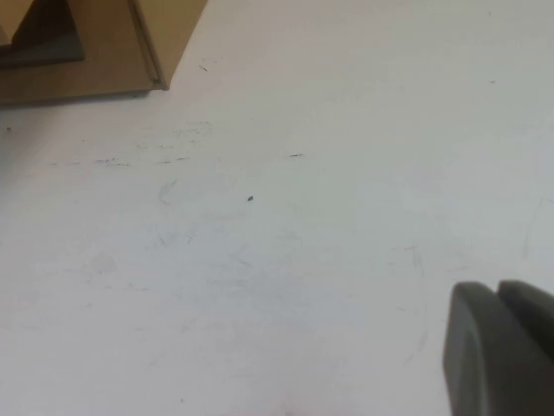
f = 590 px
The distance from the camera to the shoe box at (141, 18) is 44 cm.
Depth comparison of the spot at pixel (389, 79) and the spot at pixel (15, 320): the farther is the spot at pixel (389, 79).
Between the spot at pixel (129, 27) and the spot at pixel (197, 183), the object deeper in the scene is the spot at pixel (129, 27).
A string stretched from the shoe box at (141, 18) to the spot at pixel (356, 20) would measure 19 cm.
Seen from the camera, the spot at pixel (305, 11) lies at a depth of 55 cm.
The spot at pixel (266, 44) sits 51 cm from the camera.
